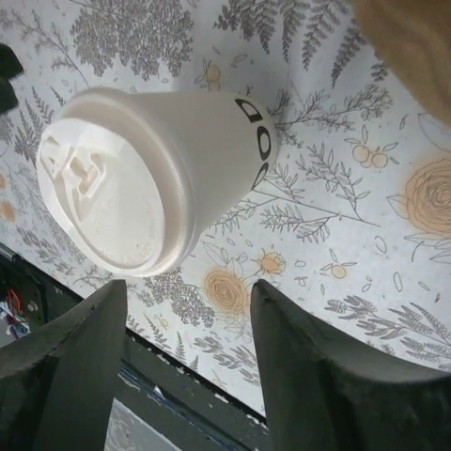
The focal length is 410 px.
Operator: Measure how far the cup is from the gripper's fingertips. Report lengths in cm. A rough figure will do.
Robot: 5 centimeters, roughly.
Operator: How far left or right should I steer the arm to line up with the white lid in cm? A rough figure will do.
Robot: 4 centimeters to the left, roughly.
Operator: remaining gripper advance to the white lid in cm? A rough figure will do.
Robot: Something like 5 centimeters.
